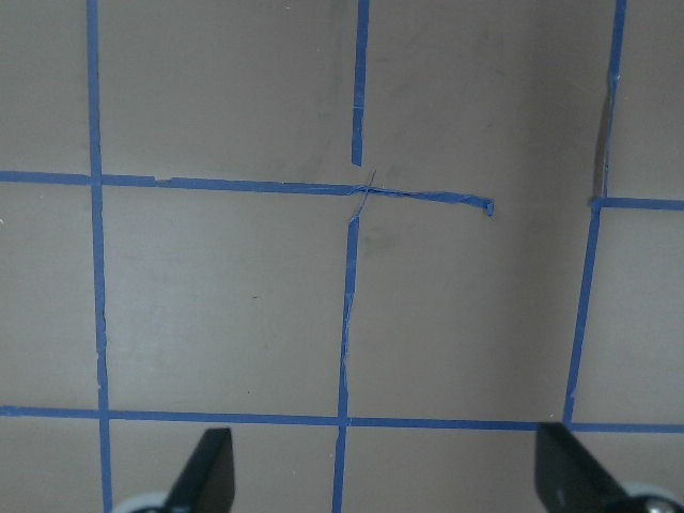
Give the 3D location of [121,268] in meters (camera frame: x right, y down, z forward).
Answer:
(-0.216, 0.010, 0.482)

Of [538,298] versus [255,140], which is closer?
[255,140]

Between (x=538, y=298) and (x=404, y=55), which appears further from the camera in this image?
(x=538, y=298)

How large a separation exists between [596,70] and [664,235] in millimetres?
177

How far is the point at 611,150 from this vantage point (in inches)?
18.70

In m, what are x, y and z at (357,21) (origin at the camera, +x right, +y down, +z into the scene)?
(0.013, -0.214, 0.449)

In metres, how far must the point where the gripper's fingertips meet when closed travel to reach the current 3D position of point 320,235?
0.333

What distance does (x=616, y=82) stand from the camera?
0.464 metres

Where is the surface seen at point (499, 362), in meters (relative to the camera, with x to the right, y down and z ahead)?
(0.161, 0.108, 0.511)

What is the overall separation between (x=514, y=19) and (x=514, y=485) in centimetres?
47.3

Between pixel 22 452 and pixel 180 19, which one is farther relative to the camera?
pixel 22 452

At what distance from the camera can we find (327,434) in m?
0.520

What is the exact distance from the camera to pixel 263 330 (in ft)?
1.632

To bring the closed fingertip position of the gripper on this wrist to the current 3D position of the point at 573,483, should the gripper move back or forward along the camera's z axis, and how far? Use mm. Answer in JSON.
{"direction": "back", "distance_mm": 40}

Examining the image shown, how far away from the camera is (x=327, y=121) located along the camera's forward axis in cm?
46.3

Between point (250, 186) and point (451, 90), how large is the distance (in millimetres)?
209

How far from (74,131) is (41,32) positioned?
90 millimetres

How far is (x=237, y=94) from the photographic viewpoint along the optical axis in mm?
457

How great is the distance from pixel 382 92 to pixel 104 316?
1.137ft

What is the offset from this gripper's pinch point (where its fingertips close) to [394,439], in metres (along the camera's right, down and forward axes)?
(0.042, 0.134, 0.362)

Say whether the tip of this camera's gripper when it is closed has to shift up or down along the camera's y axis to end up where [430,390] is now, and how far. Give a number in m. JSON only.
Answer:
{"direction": "down", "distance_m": 0.079}

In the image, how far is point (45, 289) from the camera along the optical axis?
48.4cm

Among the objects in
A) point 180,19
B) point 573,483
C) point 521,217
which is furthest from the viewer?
point 521,217

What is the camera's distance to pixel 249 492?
52.9 cm

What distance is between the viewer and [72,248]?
18.80 inches

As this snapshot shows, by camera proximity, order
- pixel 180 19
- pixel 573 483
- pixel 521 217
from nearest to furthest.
pixel 573 483, pixel 180 19, pixel 521 217

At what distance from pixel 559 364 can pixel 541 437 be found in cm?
41.3
